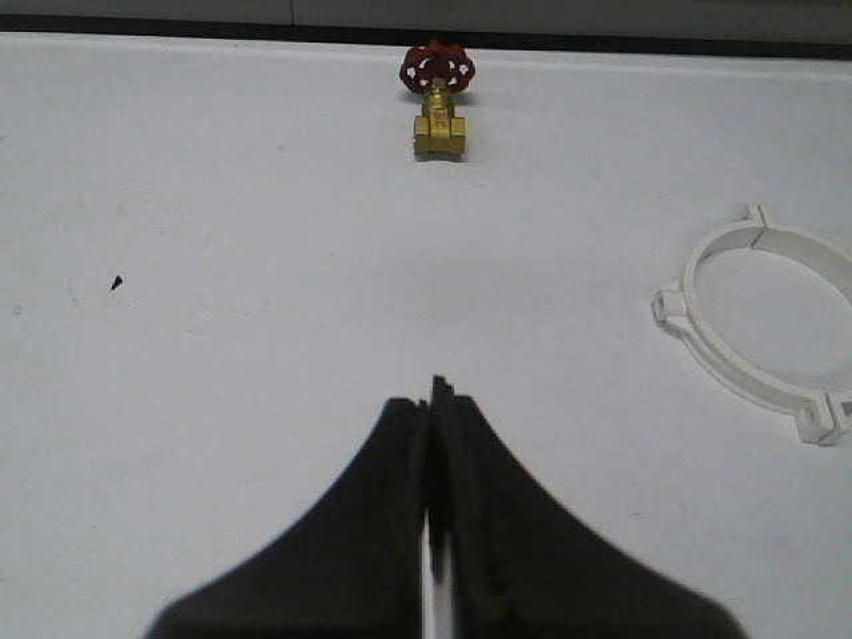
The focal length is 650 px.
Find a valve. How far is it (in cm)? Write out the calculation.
Location: (435, 69)
Endpoints: (434, 150), (438, 42)
Apparent size = sqrt((438 - 434)**2 + (150 - 42)**2) = 108 px
Physical size ~ 7.2 cm
Distance from the camera = focal length * physical size / apparent size = 650 * 7.2 / 108 = 43.3 cm
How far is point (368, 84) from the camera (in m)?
0.490
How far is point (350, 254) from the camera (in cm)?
39.6
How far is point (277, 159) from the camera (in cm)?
43.8
